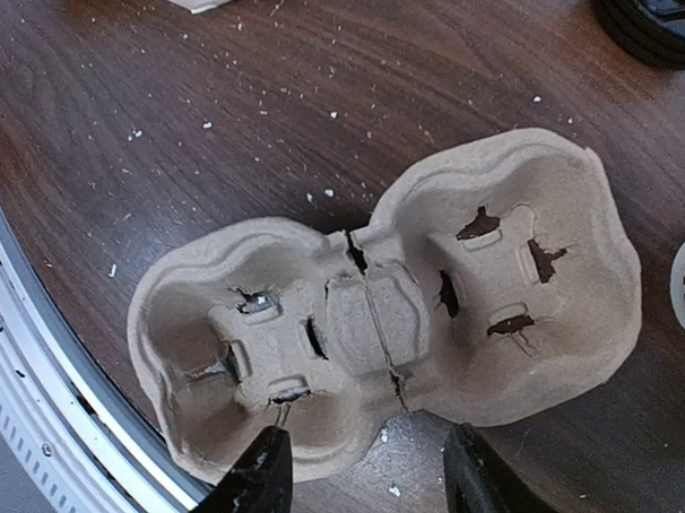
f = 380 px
Is the loose black lid at (655, 9) to the left or right of the brown pulp carrier at (390, 310) in the image? Answer: Right
If someone slid the brown pulp carrier at (390, 310) over to the loose black lid at (655, 9), would it travel up or down in the frame? Answer: Up
Does pushing the gripper 7.8 cm ahead make its fingertips undershoot the brown pulp carrier at (390, 310)? Answer: Nope
